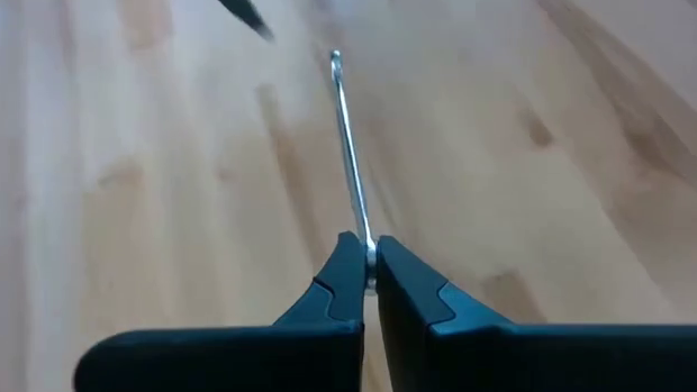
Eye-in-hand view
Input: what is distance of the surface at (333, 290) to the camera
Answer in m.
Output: The camera is 0.073 metres from the surface at (333, 290).
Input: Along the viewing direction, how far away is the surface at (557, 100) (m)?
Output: Close to 0.179 metres.
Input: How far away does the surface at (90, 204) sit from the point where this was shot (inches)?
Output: About 9.2 inches from the camera.
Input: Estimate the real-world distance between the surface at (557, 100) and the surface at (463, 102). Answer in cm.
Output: They're about 4.4 centimetres apart.
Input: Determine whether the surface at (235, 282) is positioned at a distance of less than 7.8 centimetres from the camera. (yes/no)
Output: no
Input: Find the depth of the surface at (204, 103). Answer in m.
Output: Maybe 0.234 metres.
